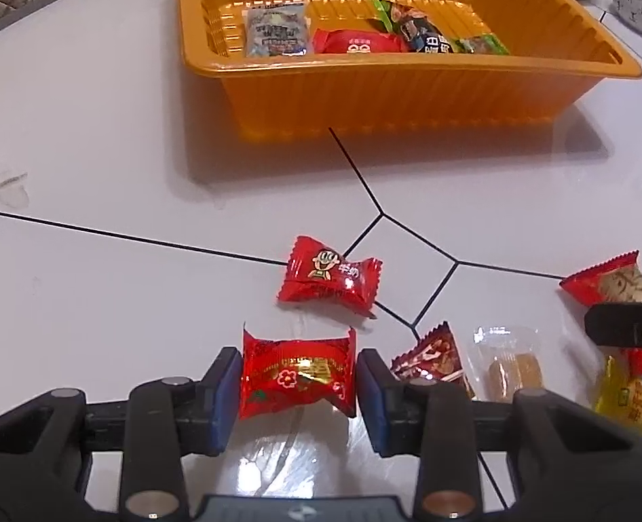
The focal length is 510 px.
dist the white round table @ (43,187) to the yellow packet @ (637,401)	31.4 cm.
dist the red cartoon candy @ (328,275) to the orange tray @ (552,99)	19.6 cm.
dist the dark red candy @ (433,360) to the red flowered candy @ (298,375)	6.9 cm.
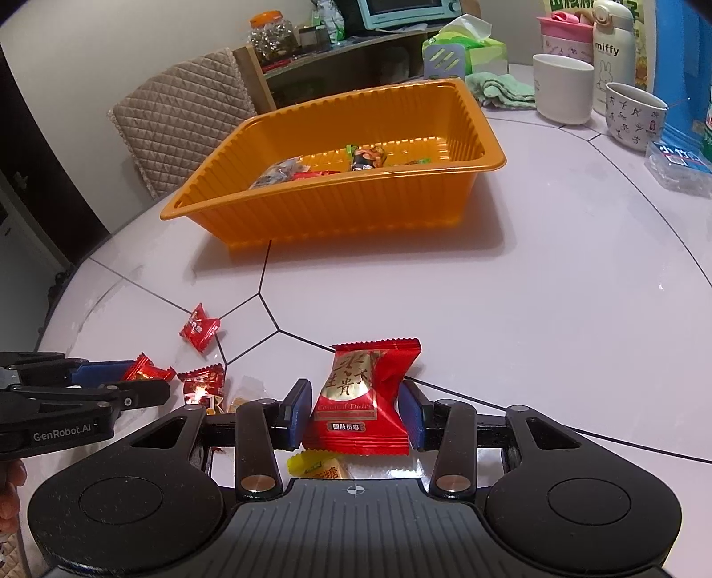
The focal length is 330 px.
dist pixel (206,164) to the larger red date packet @ (362,396)	29.5 cm.
dist pixel (564,307) to pixel (583,225)	9.1 cm.
dist pixel (382,435) to pixel (418,66)	127.5 cm.
